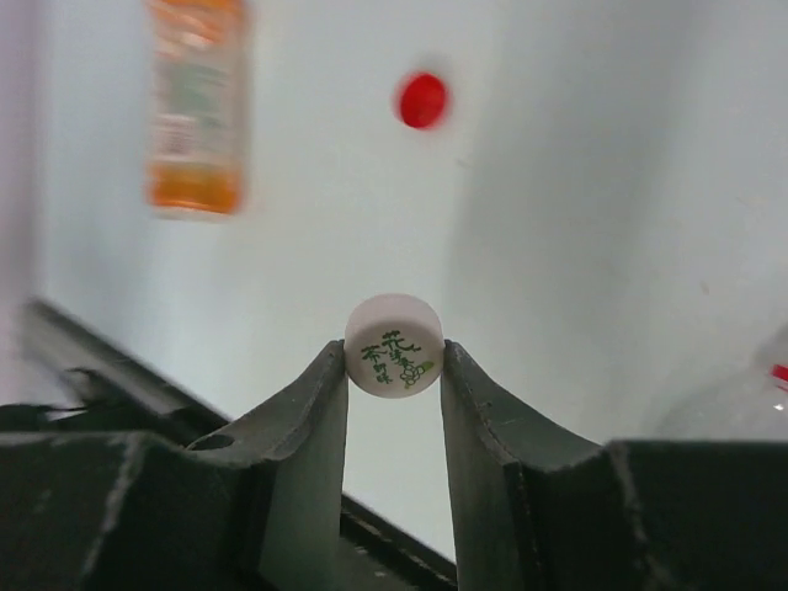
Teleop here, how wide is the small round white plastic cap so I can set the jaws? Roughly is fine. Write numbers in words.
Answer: three centimetres
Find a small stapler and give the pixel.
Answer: not found
